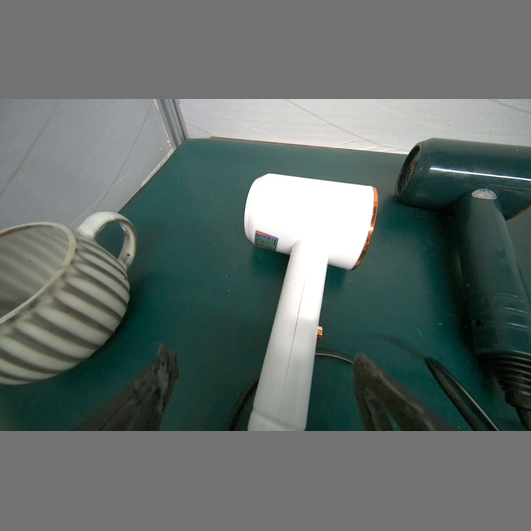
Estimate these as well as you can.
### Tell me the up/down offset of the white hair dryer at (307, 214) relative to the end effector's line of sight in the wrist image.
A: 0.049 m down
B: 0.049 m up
B

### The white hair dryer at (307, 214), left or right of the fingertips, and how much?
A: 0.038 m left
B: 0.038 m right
B

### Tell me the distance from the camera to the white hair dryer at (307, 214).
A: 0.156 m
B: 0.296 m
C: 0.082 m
A

